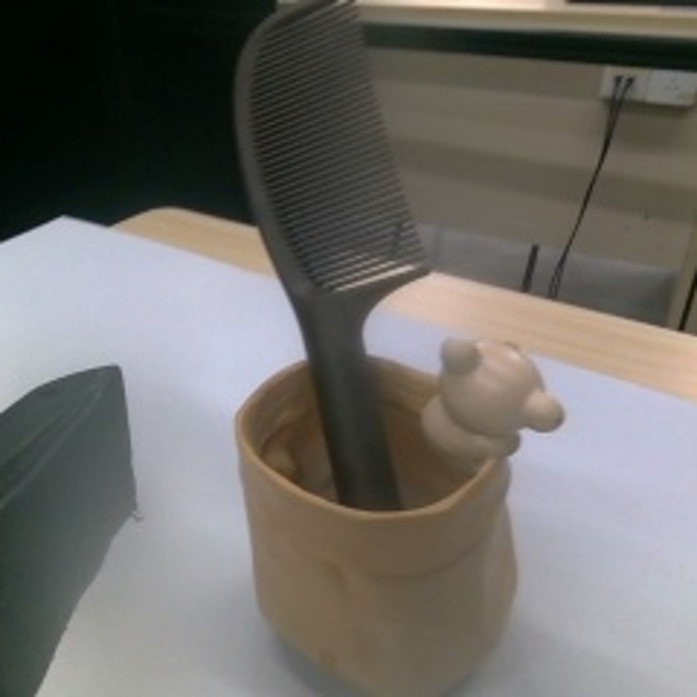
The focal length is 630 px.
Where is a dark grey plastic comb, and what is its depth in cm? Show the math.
Pixel: (332, 219)
Opposite edges: (280, 274), (417, 237)
Apparent size = sqrt((417 - 280)**2 + (274 - 237)**2) = 142 px
Real size ~ 4.4 cm
Distance from the camera = focal length * real size / apparent size = 630 * 4.4 / 142 = 19.5 cm
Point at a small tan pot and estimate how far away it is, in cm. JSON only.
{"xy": [384, 588], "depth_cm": 15.8}
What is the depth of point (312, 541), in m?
0.16
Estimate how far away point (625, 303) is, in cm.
159.5
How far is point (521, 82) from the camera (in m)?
1.31
